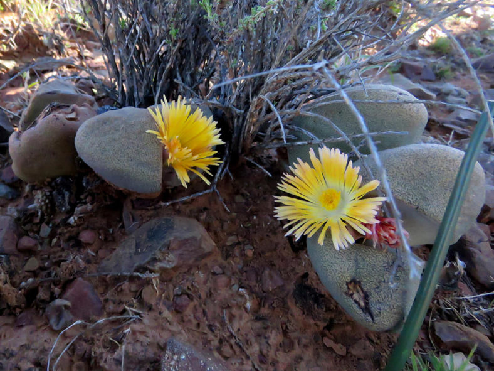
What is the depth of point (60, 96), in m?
0.251
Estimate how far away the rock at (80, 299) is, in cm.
20.1
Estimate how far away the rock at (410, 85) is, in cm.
43.1
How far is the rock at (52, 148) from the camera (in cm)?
21.8
